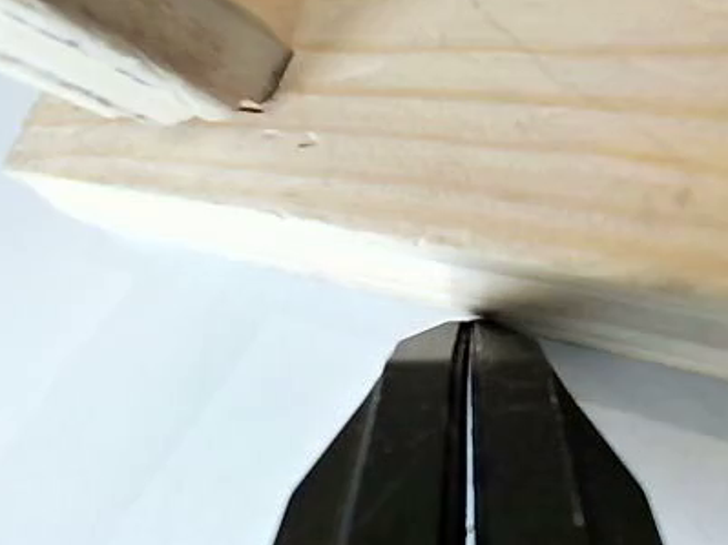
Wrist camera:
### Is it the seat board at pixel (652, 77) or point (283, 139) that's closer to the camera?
The seat board at pixel (652, 77)

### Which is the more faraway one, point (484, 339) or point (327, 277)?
Point (327, 277)

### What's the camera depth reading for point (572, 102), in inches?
~2.6 inches

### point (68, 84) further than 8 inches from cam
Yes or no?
No

